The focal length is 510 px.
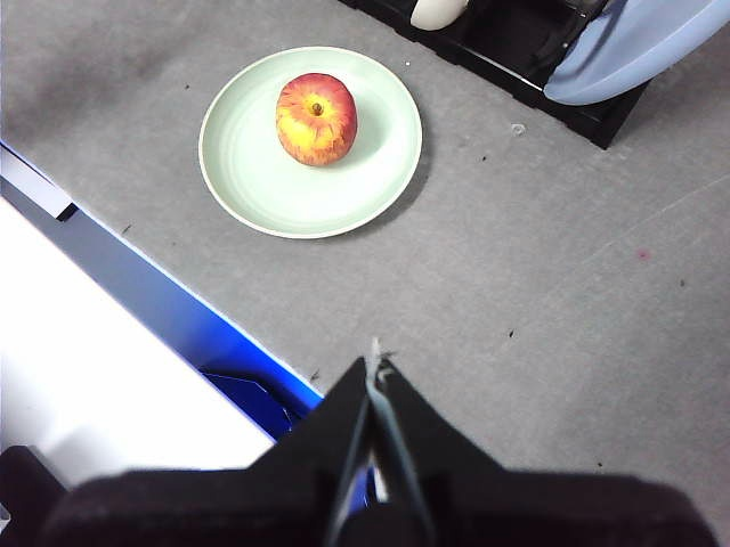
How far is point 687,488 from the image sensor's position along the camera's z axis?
373 mm

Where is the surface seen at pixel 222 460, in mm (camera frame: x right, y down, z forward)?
(-107, 134, 366)

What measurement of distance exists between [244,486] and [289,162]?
1.437ft

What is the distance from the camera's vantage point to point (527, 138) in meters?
0.477

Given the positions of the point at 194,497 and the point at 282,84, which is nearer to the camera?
the point at 194,497

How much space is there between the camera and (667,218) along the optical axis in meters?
0.443

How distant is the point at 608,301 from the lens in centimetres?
42.1

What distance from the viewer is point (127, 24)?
54.1cm

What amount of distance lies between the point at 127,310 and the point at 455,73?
36.9cm

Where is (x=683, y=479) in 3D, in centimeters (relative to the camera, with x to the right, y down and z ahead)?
(22.5, 15.1, 37.5)

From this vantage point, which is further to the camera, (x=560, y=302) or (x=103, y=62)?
(x=103, y=62)

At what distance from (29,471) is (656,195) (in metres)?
0.530

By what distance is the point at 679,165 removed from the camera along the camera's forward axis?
45.9cm

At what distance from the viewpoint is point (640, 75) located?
34.6 centimetres

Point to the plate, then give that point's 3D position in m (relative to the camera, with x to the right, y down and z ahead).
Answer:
(365,171), at (-0.008, -0.091, 0.466)

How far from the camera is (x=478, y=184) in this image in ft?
1.521

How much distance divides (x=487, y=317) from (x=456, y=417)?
85mm
